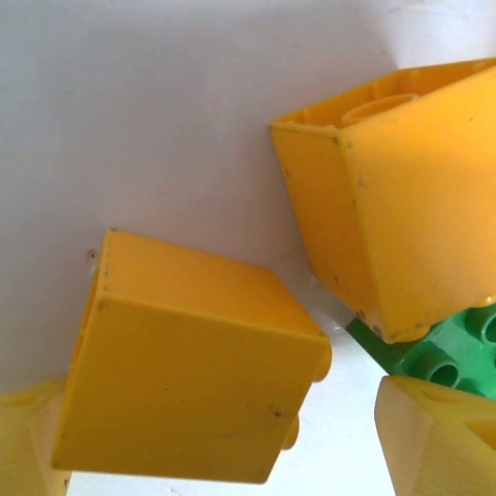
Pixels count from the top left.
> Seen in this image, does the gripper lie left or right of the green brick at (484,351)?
Left
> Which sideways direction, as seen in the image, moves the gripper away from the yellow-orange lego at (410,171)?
Left
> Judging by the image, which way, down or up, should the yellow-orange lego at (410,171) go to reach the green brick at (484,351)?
Down
